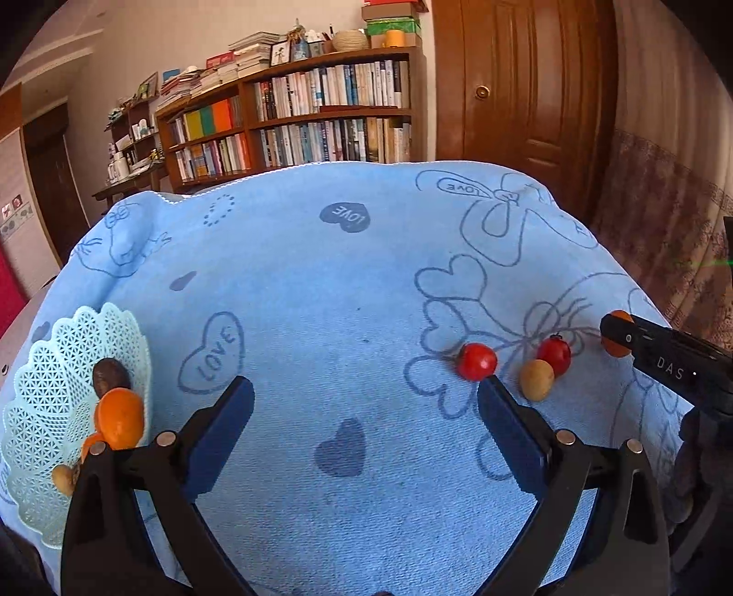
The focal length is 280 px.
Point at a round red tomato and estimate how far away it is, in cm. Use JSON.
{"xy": [477, 359], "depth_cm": 17.0}
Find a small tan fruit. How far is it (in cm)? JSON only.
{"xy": [535, 375], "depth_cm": 15.4}
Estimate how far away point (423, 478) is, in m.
0.133
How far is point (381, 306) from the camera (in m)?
0.232
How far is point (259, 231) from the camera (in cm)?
33.2
